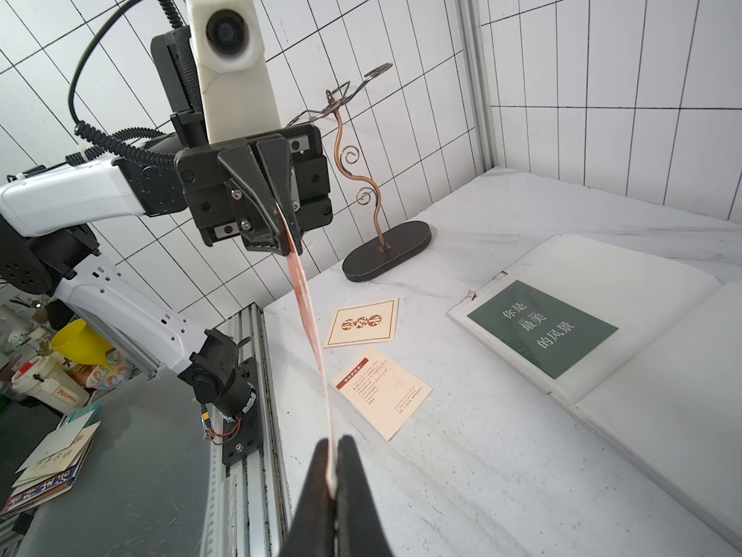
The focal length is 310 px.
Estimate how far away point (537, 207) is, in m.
0.645
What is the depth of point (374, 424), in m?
0.439
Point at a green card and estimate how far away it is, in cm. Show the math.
Position in the image: (542, 328)
Opposite edges: (500, 291), (586, 354)
Span in the image = sqrt((586 - 500)^2 + (354 - 291)^2) = 107 px
Actual span: about 13.9 cm
Depth = focal length * actual span / span in the image = 310 * 13.9 / 107 = 40.3 cm
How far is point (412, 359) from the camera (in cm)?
49.5
